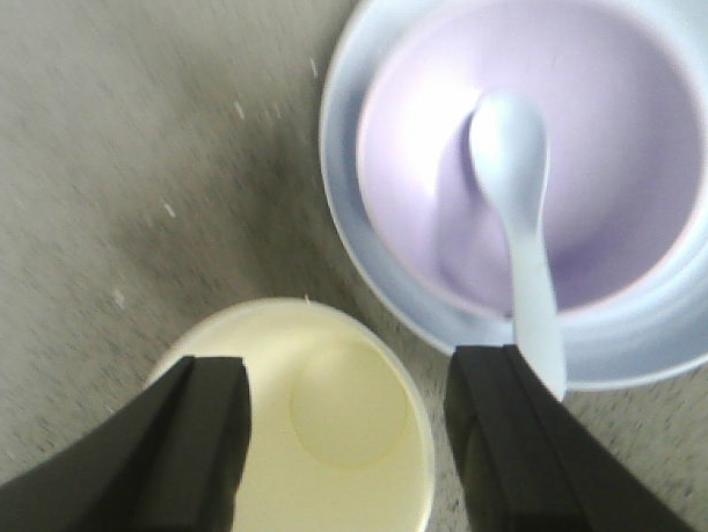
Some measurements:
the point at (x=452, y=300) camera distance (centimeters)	23.8
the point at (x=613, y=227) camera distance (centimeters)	25.7
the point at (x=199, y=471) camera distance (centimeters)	8.0
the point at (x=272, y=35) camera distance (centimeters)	32.2
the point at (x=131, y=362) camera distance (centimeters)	31.4
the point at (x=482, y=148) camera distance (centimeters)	27.9
